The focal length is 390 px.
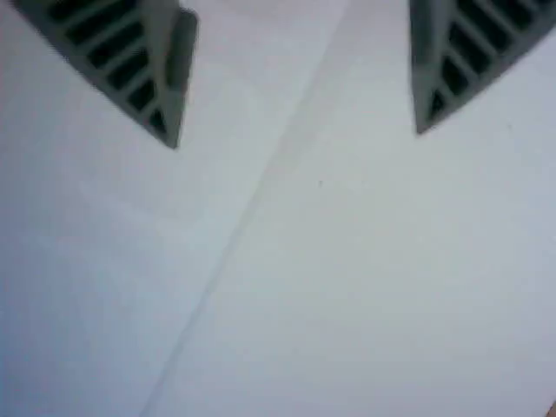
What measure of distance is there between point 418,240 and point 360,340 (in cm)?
7.7

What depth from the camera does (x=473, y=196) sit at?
0.26 meters

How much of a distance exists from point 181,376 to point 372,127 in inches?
8.27

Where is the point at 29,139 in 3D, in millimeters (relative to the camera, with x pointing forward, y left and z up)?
(262, 158, 42)

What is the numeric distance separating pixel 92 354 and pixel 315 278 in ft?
0.52

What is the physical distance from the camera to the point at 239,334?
266 mm

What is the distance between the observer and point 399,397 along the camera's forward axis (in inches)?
10.53

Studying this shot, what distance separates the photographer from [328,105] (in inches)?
10.20

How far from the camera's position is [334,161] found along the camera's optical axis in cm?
26.0

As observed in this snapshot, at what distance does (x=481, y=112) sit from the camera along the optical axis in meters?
0.26

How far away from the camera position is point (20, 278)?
0.27m

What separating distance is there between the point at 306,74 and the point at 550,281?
213 mm

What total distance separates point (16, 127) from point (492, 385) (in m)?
0.36

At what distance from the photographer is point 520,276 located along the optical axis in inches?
10.35

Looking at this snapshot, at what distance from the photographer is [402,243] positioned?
26.2cm

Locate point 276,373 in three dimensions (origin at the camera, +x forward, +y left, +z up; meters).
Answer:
(0.268, -0.005, -0.115)

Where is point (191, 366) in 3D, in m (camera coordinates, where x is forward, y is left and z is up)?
(0.268, 0.052, -0.110)
